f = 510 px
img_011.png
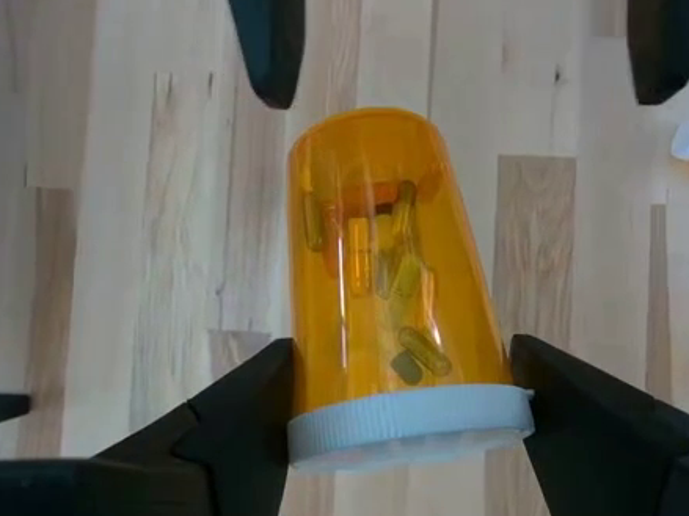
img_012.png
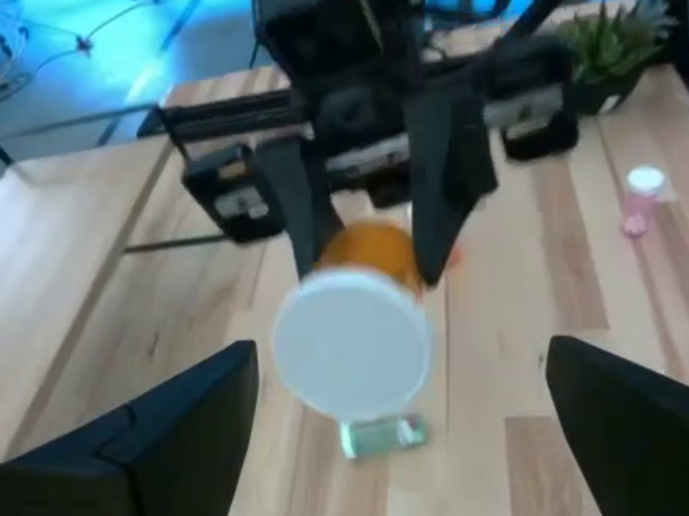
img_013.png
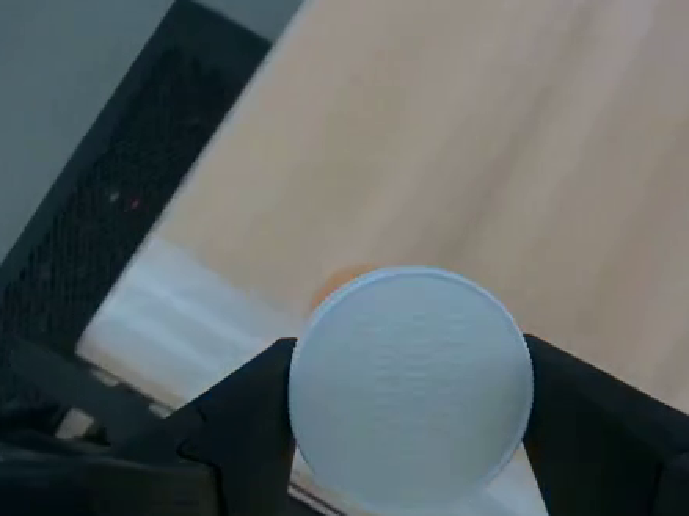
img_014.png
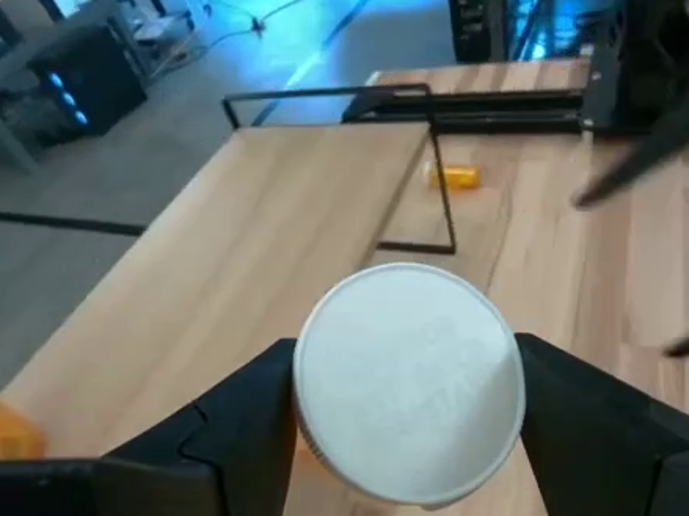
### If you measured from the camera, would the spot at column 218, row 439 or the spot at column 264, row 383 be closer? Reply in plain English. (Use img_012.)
the spot at column 218, row 439

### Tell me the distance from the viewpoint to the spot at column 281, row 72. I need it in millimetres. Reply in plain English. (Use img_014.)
Approximately 3086 millimeters.

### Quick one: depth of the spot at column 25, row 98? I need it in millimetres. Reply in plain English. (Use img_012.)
Looks like 3280 millimeters.

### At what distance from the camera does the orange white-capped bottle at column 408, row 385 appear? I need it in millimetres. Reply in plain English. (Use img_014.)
88 millimeters.

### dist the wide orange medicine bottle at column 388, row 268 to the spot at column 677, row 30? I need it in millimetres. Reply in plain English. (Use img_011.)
That's roughly 59 millimeters.

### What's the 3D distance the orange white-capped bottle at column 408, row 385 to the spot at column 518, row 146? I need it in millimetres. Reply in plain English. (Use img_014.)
583 millimeters

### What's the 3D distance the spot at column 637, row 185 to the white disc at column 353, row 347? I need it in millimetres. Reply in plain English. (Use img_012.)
Just about 385 millimeters.

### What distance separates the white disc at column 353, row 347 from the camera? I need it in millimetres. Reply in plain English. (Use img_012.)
It's roughly 139 millimeters from the lens.

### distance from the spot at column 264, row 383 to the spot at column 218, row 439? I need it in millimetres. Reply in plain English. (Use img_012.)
392 millimeters

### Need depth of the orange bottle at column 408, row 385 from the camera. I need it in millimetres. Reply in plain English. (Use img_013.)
Somewhere near 85 millimeters.

